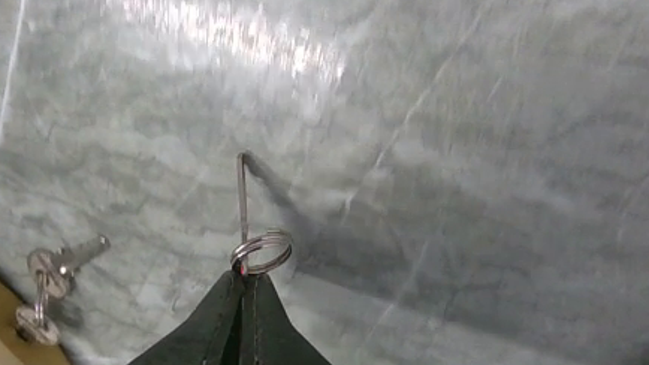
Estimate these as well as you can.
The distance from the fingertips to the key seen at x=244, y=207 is 20 millimeters.
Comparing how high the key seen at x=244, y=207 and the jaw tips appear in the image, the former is higher.
